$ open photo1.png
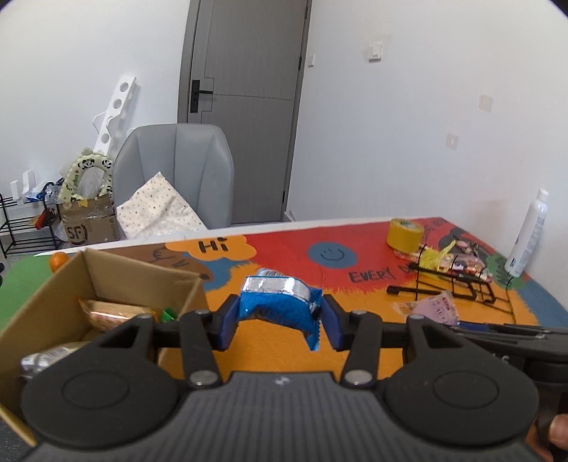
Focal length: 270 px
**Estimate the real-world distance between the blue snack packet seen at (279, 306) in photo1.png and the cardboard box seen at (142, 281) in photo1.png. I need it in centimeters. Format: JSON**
{"result_cm": 17.8}

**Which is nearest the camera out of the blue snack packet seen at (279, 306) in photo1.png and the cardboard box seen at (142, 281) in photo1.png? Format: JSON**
{"result": "blue snack packet"}

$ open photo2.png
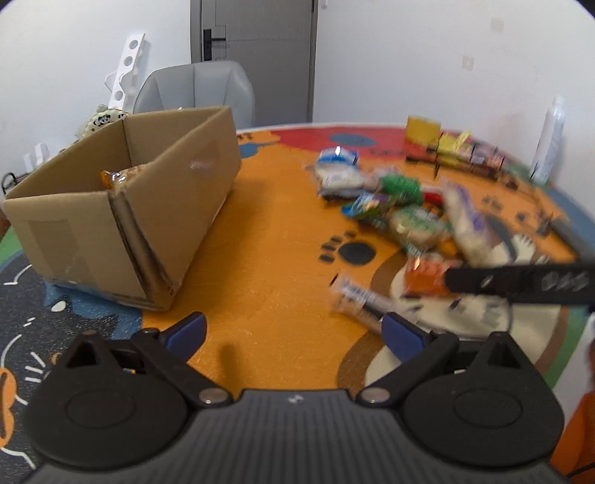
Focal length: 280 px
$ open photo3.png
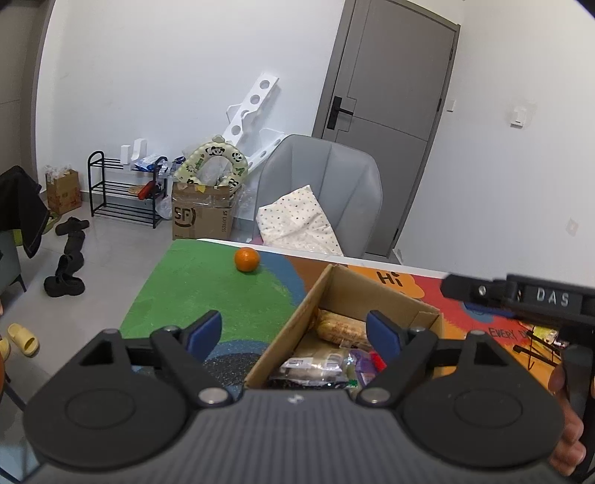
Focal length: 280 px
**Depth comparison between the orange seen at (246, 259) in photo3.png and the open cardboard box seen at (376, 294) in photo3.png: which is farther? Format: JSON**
{"result": "orange"}

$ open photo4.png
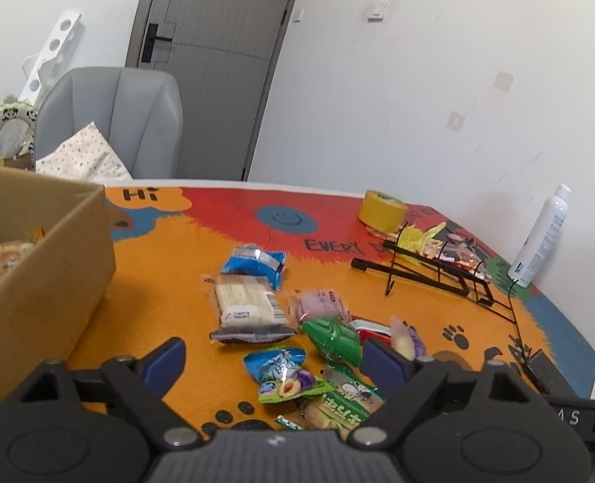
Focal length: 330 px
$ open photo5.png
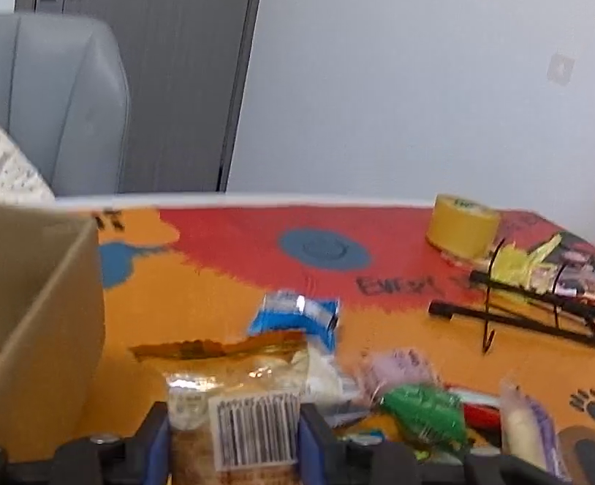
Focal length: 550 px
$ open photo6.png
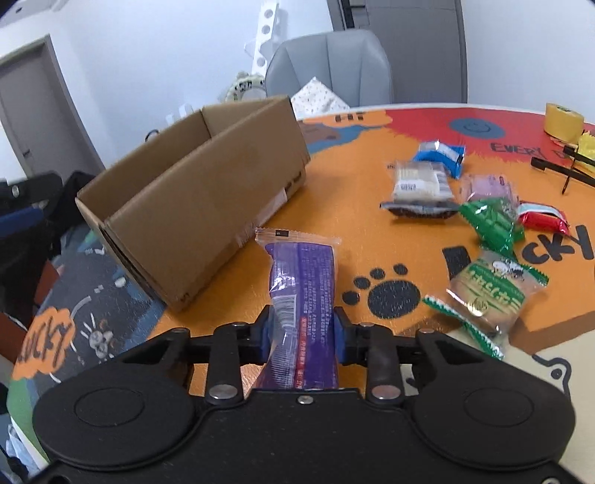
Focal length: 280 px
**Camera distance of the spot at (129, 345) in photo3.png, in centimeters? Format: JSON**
{"result_cm": 8.4}

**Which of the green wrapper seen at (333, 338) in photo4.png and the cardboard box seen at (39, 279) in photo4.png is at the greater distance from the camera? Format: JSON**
{"result": "green wrapper"}

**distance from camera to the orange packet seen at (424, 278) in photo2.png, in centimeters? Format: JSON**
{"result_cm": 19.8}

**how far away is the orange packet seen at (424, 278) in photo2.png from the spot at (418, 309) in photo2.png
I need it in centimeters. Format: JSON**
{"result_cm": 2.5}

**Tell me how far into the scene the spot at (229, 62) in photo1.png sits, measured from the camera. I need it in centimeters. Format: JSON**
{"result_cm": 152.2}

